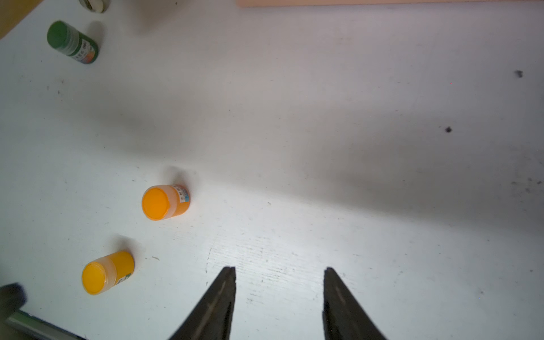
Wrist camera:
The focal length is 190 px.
Distance from the claw tips to the green can at pixel (67, 39) is estimated at 0.343 metres.
